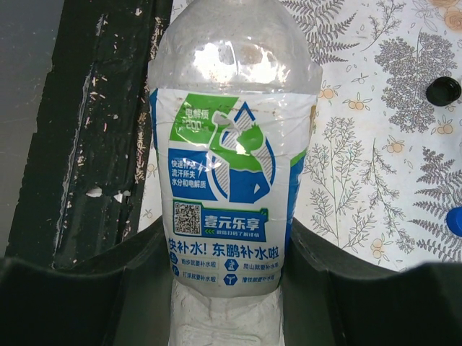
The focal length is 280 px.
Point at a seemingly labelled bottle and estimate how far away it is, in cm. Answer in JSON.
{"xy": [234, 77], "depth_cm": 8.6}
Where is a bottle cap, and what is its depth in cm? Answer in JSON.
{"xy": [443, 91], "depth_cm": 30.4}
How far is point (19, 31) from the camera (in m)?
0.367
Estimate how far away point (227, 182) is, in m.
0.090
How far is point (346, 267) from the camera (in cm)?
7.1
